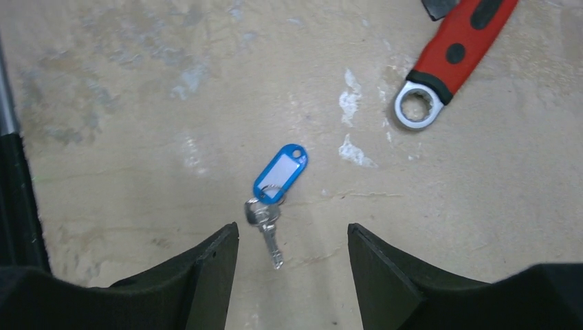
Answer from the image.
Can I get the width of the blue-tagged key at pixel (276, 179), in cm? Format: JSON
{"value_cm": 2.2}

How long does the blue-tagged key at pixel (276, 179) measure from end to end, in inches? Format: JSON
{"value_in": 1.9}

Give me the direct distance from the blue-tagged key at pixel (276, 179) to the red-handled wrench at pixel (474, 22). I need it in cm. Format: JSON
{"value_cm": 16.8}

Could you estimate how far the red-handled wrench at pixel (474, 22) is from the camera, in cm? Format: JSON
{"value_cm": 19.4}

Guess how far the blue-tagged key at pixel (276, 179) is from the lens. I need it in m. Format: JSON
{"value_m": 0.211}

